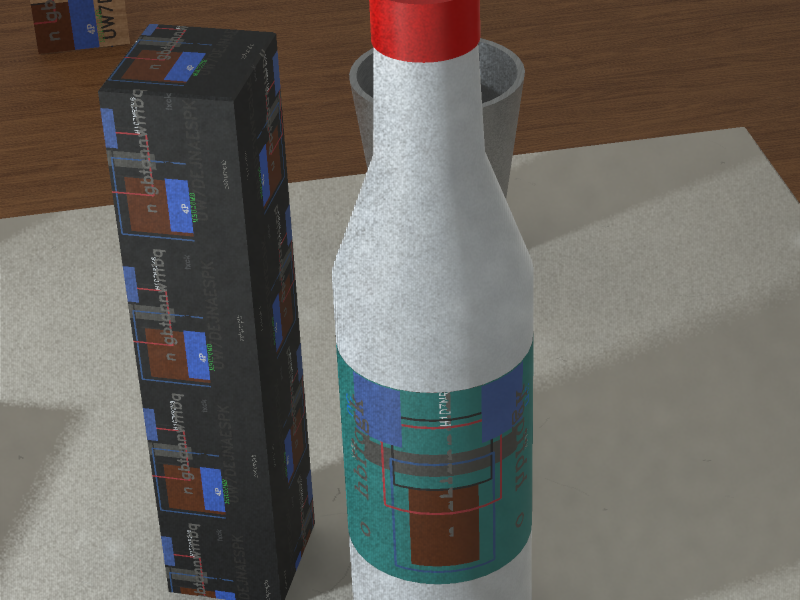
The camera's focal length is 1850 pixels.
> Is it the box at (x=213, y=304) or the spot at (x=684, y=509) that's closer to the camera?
the box at (x=213, y=304)
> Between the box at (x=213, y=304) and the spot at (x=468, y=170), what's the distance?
roughly 9.7 centimeters
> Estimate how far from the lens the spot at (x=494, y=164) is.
roughly 76.8 centimeters
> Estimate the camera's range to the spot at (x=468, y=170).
roughly 51.6 centimeters
